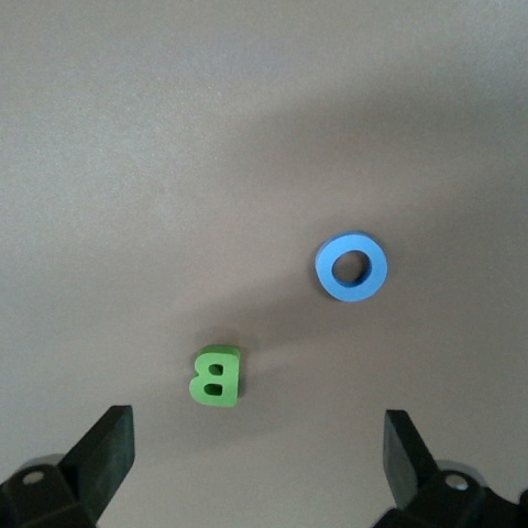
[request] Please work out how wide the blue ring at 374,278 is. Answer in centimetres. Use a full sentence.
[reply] The span of the blue ring at 374,278 from edge to edge is 3.2 cm.
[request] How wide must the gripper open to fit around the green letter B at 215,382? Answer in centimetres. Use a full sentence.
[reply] A grasp on the green letter B at 215,382 requires a jaw opening of about 2.1 cm.
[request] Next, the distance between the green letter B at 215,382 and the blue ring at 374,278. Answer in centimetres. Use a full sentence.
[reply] The direct distance between the green letter B at 215,382 and the blue ring at 374,278 works out to 9.6 cm.
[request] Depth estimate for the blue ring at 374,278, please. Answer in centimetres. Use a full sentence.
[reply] The z-distance from the camera to the blue ring at 374,278 is 20.0 cm.
